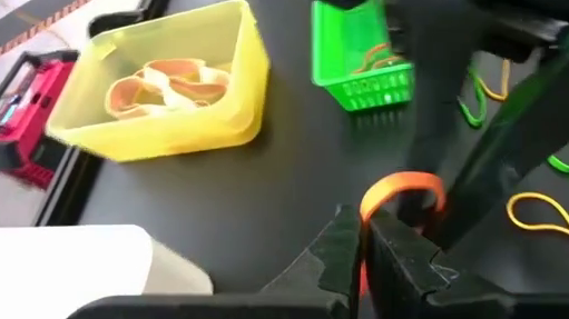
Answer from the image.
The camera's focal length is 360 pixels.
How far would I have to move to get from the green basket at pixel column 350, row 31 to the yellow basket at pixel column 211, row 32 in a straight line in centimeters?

13.9cm.

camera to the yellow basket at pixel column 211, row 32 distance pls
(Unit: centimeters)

36.0cm.

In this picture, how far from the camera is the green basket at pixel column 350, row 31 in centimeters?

35.9cm.

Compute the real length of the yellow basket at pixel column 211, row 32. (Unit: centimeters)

20.3cm.

